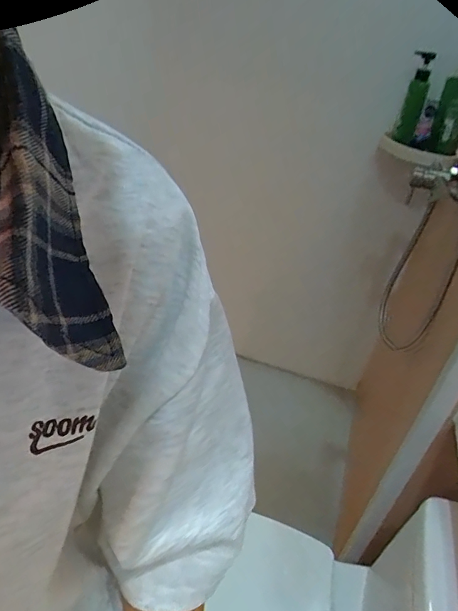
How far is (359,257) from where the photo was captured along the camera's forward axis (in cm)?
141.7

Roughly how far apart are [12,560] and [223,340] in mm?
174

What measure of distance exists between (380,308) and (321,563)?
25.50 inches

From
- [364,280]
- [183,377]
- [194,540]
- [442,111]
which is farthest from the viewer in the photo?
[364,280]

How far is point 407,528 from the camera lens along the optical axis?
75.3cm

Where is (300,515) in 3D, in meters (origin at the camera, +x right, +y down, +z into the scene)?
(0.244, 0.716, 1.405)

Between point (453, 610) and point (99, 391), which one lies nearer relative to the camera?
point (99, 391)

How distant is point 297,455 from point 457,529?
3.136 feet

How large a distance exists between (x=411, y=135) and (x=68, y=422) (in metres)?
1.343

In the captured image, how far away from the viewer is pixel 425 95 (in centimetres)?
115.9

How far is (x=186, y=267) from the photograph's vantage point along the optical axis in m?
0.244

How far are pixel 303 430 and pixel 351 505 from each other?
0.319 metres

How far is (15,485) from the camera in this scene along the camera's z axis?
0.191 m

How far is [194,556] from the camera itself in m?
0.315

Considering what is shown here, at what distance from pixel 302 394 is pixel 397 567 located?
2.982 ft

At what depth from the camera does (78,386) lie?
0.203 metres

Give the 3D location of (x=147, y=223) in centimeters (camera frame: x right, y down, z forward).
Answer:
(-4.3, -4.3, 21.5)

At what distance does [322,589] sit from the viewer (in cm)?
79.8

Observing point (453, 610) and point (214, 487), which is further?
point (453, 610)

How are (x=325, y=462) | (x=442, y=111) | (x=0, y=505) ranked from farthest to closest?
(x=325, y=462) > (x=442, y=111) > (x=0, y=505)

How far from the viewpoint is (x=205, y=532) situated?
29.7 centimetres

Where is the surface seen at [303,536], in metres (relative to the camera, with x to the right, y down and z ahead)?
(0.156, 0.485, 0.866)

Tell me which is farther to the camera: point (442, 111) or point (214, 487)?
point (442, 111)
